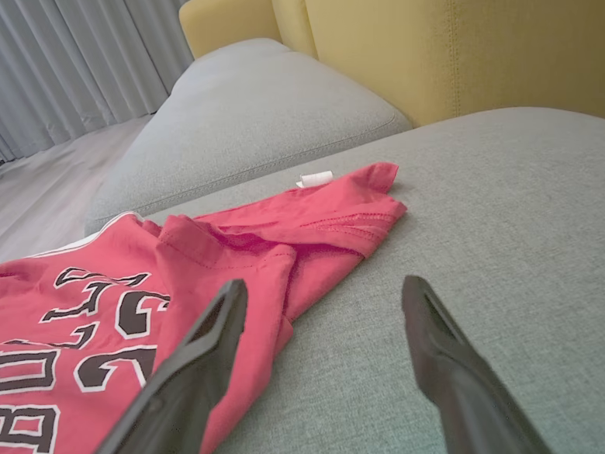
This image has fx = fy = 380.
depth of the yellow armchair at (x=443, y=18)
About 0.504 metres.
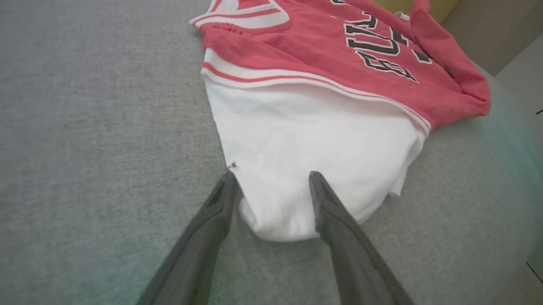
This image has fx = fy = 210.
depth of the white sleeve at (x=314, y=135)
About 0.121 metres.
